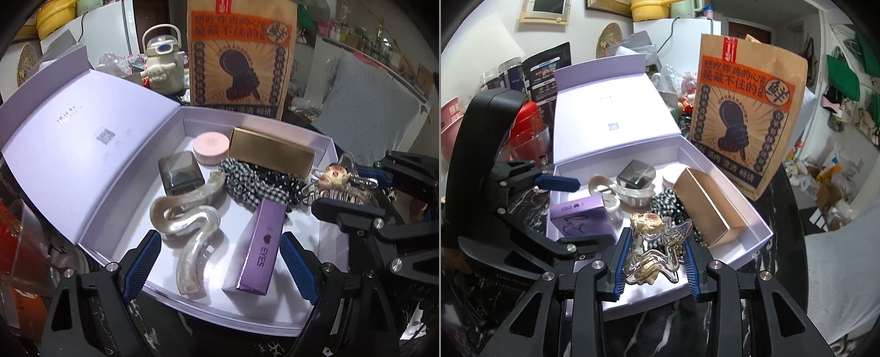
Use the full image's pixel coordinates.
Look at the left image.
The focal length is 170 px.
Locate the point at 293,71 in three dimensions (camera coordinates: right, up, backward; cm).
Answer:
(92.2, 142.3, -159.6)

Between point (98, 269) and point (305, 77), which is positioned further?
point (305, 77)

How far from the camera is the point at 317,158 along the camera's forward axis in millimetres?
211

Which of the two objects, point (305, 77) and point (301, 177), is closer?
point (301, 177)

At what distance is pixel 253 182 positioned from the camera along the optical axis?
0.172 meters

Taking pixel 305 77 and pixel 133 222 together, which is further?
pixel 305 77

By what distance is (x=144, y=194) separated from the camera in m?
0.194

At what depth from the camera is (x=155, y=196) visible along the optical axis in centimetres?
19.7

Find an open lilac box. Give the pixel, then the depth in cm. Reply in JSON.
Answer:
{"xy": [323, 143], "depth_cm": 19.1}

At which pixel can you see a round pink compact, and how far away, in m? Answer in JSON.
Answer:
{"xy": [211, 148], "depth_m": 0.216}

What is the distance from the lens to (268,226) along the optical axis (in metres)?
0.079

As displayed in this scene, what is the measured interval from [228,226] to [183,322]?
0.370 ft

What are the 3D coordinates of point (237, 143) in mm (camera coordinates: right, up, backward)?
(21, 50, -189)

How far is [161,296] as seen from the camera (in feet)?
0.313

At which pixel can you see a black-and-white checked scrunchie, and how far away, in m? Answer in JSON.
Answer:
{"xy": [247, 183], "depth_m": 0.173}

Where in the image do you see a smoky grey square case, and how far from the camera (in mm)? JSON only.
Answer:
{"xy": [178, 173], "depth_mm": 173}

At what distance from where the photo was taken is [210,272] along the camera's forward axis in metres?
0.146

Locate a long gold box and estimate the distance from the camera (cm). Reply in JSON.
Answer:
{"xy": [271, 150], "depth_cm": 18.2}

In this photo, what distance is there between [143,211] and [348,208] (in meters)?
0.200

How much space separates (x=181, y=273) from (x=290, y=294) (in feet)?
0.355

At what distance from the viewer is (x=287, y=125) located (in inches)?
7.81

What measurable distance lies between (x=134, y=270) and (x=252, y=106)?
25.8cm

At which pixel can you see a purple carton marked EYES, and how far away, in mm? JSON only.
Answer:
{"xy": [256, 249], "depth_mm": 72}
